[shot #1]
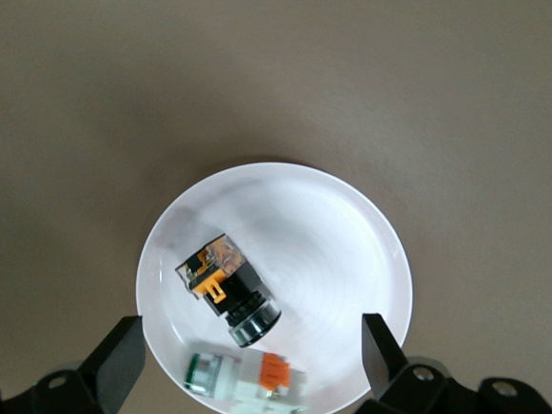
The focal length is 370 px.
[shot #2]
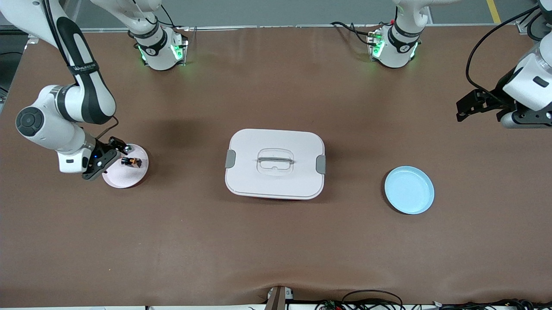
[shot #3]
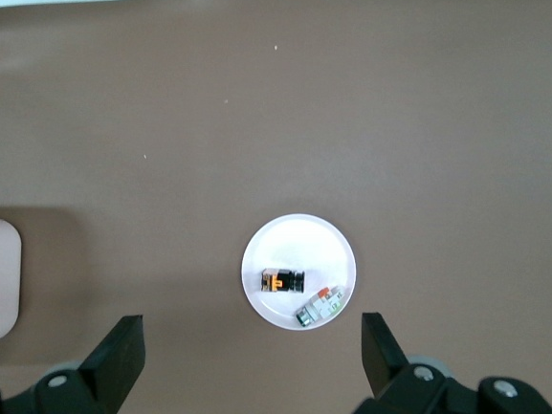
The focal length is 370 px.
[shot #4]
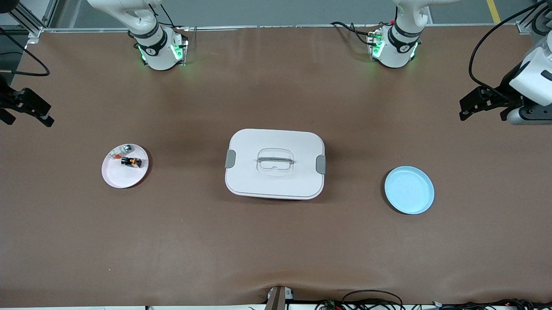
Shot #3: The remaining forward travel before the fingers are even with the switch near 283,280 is 40cm.
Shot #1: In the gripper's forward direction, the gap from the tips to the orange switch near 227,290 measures 6cm.
